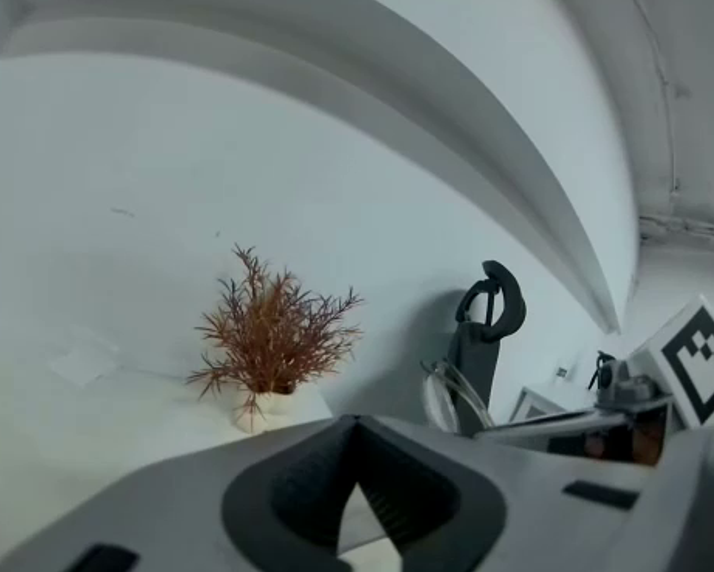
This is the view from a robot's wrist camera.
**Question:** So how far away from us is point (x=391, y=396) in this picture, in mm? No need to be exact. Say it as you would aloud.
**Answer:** Five hundred eighty-seven millimetres

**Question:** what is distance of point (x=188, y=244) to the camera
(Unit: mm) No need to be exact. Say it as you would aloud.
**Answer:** Three hundred thirty-seven millimetres

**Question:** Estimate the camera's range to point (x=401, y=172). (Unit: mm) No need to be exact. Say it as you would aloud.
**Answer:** Four hundred seventy-eight millimetres

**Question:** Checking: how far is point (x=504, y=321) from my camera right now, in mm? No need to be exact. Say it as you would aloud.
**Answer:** Three hundred seventy-one millimetres

